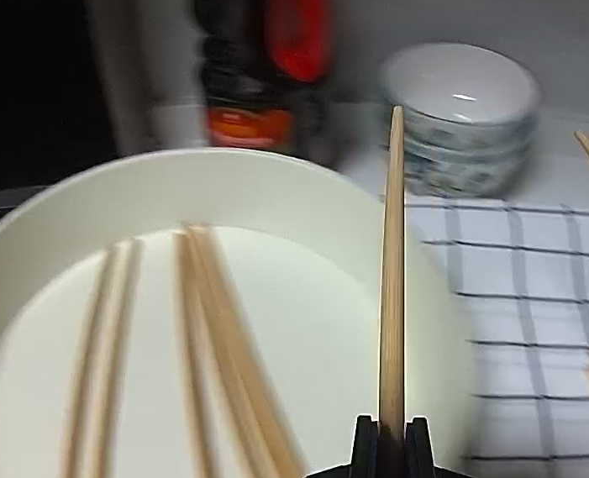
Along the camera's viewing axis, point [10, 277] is 294 mm out.
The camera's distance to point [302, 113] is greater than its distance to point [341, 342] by 71 mm.
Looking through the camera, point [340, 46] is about 419 mm away.
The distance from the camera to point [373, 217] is 279 mm.
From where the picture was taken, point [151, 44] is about 429 mm away.
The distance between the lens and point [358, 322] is 288 mm.
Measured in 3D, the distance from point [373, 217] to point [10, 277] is 228 mm.
